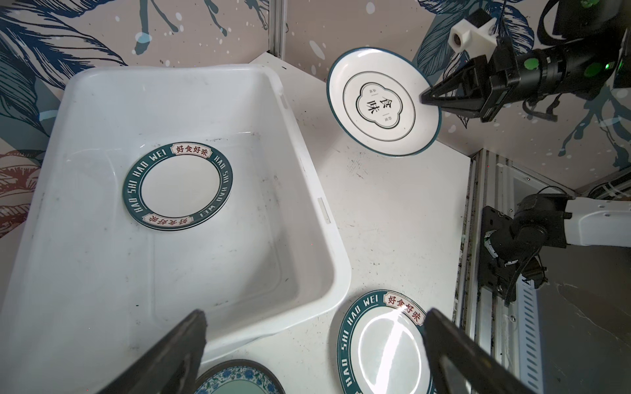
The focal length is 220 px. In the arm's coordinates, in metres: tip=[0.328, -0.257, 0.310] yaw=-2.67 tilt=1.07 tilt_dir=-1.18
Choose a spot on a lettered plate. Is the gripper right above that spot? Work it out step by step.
Lettered plate: pixel (375, 85)
Spot straight below the gripper: (283, 346)
Offset right in the image ≈ 0.111 m
Offset up in the image ≈ 0.306 m
Image right, in the arm's axes = (cos(yaw), sin(yaw)) = (cos(-2.67), sin(-2.67)) = (-0.891, -0.454)
Image up, in the arm's axes = (-sin(yaw), cos(yaw)) = (0.454, -0.891)
Move = offset right × image right + offset up × image up = 0.111 × (-0.891, -0.454) + 0.306 × (0.454, -0.891) = (0.040, -0.323) m
Goal = tip + move = (0.328, -0.257) + (0.040, -0.323) = (0.368, -0.580) m
Length of the move = √(0.040² + (-0.323)²) = 0.325 m
Lined up (within 0.02 m)? 0.325 ≥ 0.02, so no
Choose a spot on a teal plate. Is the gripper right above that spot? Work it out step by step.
Teal plate: pixel (240, 376)
Spot straight below the gripper: (283, 346)
Offset right in the image ≈ -0.057 m
Offset up in the image ≈ -0.033 m
Image right, in the arm's axes = (cos(yaw), sin(yaw)) = (cos(-2.67), sin(-2.67)) = (-0.891, -0.454)
Image up, in the arm's axes = (-sin(yaw), cos(yaw)) = (0.454, -0.891)
Move = offset right × image right + offset up × image up = -0.057 × (-0.891, -0.454) + (-0.033) × (0.454, -0.891) = (0.036, 0.055) m
Goal = tip + move = (0.328, -0.257) + (0.036, 0.055) = (0.364, -0.202) m
Length of the move = √(0.036² + 0.055²) = 0.066 m
Lined up (within 0.02 m)? 0.066 ≥ 0.02, so no
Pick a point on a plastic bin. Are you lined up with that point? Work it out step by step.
Plastic bin: pixel (108, 279)
Spot straight below the gripper: (283, 346)
Offset right in the image ≈ -0.252 m
Offset up in the image ≈ 0.074 m
Image right, in the arm's axes = (cos(yaw), sin(yaw)) = (cos(-2.67), sin(-2.67)) = (-0.891, -0.454)
Image up, in the arm's axes = (-sin(yaw), cos(yaw)) = (0.454, -0.891)
Move = offset right × image right + offset up × image up = -0.252 × (-0.891, -0.454) + 0.074 × (0.454, -0.891) = (0.258, 0.048) m
Goal = tip + move = (0.328, -0.257) + (0.258, 0.048) = (0.586, -0.209) m
Length of the move = √(0.258² + 0.048²) = 0.262 m
Lined up (within 0.02 m)? 0.262 ≥ 0.02, so no
